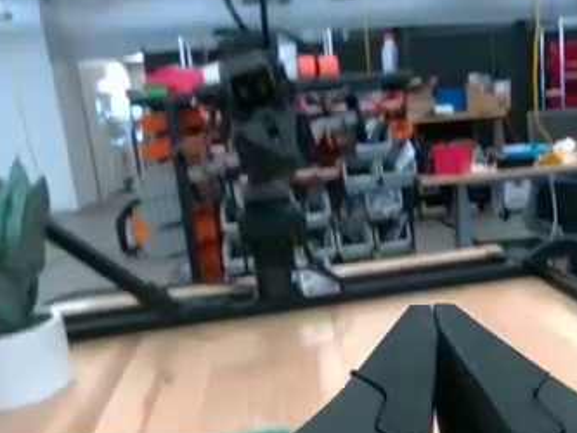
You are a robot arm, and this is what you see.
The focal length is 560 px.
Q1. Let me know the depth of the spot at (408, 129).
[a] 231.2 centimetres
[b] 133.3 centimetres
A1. [a]

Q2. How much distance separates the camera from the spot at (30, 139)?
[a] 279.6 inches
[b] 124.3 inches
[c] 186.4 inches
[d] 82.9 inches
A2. [c]

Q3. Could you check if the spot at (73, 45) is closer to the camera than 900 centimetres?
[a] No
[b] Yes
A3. [b]

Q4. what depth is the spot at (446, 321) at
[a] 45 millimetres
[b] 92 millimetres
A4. [b]

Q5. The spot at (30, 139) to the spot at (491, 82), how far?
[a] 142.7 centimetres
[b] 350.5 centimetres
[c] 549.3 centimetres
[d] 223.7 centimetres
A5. [b]

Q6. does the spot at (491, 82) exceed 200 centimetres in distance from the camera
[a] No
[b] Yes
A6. [b]

